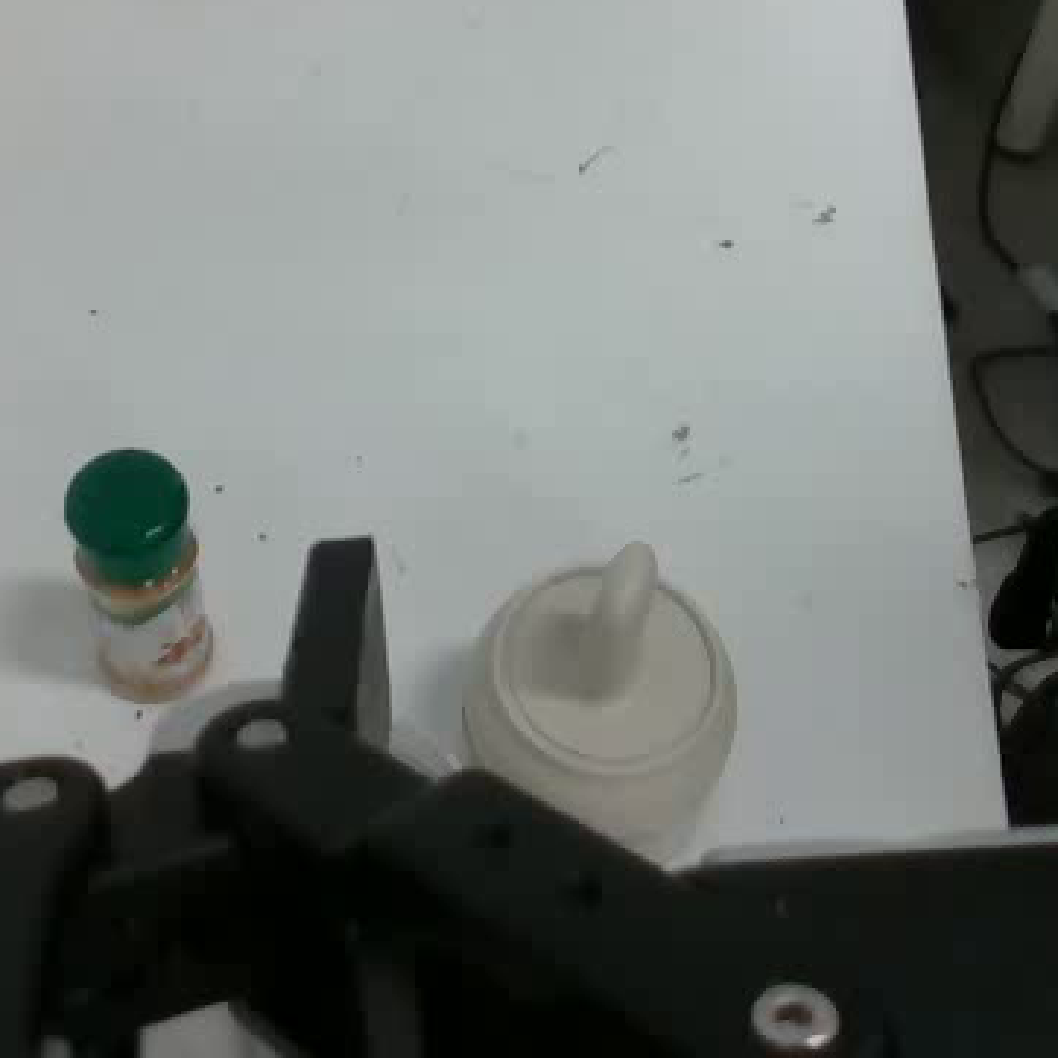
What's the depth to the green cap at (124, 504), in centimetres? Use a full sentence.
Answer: Measured from the camera, the green cap at (124, 504) is 52.2 centimetres away.
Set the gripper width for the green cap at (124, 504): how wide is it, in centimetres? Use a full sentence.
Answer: The span of the green cap at (124, 504) from edge to edge is 3.5 centimetres.
